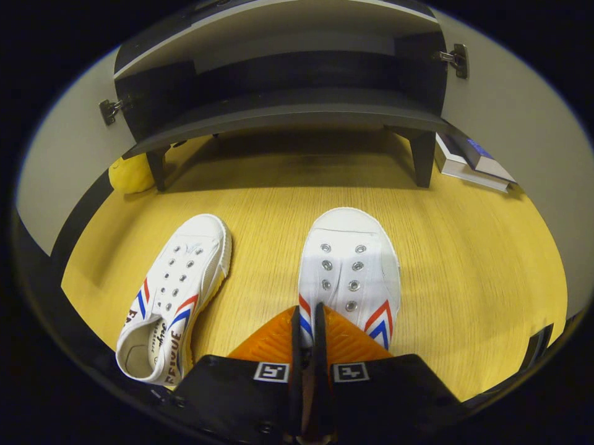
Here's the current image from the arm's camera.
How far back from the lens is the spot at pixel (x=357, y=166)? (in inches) 11.3
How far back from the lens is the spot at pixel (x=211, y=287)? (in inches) 6.2
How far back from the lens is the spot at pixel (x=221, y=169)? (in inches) 12.6
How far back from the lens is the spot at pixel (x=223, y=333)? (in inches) 5.8
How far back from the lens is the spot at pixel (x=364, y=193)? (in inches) 9.7
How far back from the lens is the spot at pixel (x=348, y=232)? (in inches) 6.4
